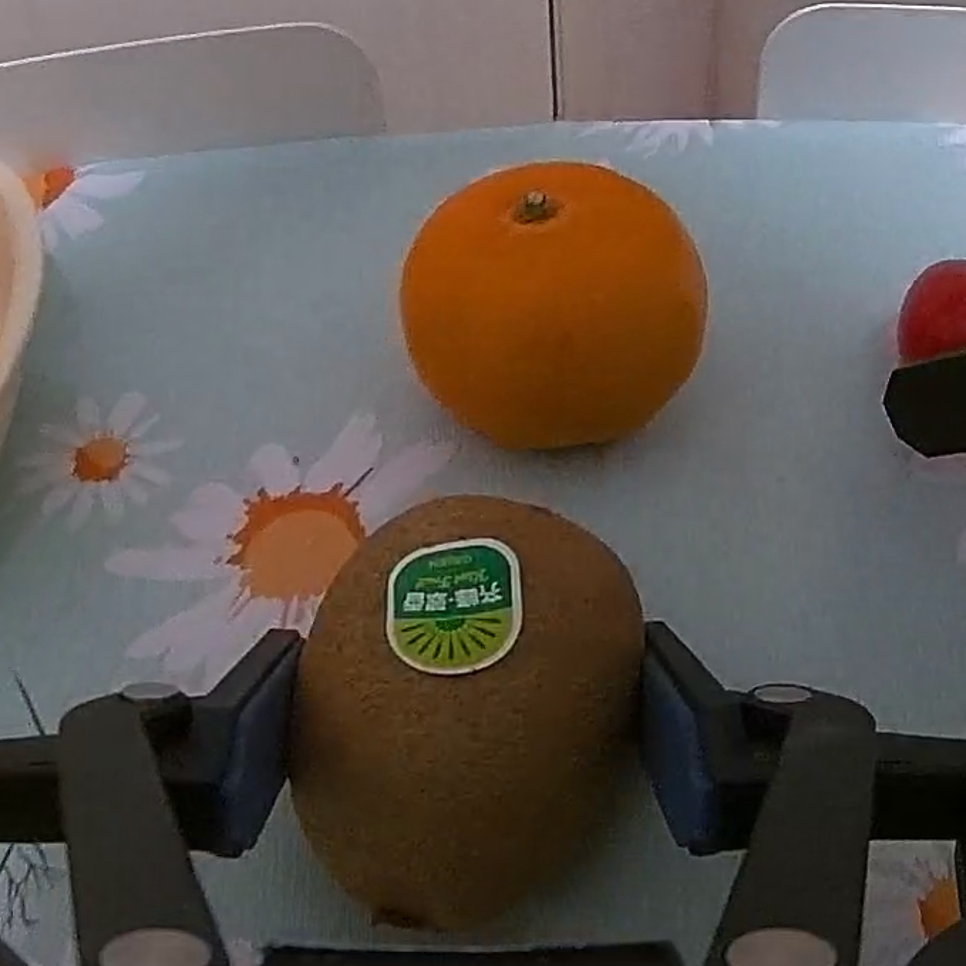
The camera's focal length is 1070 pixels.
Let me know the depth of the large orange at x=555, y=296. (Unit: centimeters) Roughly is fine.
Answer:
approx. 18 centimeters
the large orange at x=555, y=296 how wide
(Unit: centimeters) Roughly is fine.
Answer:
approx. 6 centimeters
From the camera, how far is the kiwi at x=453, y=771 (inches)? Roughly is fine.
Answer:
approx. 5 inches
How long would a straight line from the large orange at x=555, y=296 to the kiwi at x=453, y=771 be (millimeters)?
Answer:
approx. 89 millimeters
